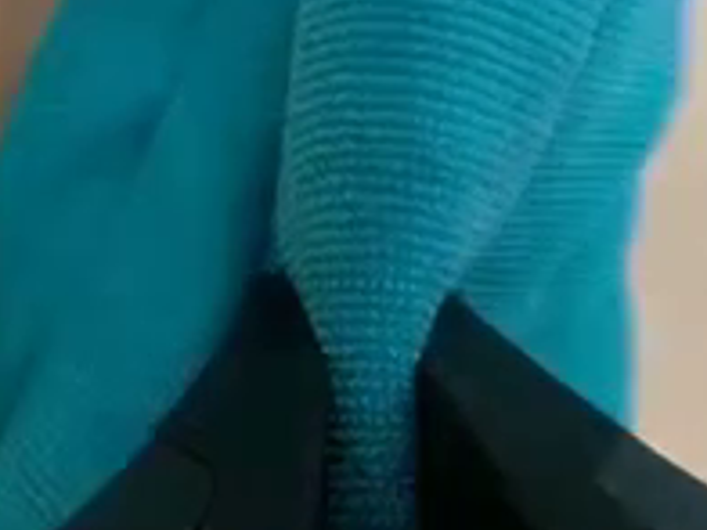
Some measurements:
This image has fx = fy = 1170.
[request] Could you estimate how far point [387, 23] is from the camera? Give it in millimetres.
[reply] That's 99 millimetres.
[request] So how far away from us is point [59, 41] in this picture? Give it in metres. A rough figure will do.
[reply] About 0.12 metres.
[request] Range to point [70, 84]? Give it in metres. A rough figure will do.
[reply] Around 0.12 metres.
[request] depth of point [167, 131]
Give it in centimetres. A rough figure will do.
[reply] 12 centimetres or so.
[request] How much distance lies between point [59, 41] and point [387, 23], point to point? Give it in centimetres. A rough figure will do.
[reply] Approximately 4 centimetres.
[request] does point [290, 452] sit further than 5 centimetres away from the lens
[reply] yes
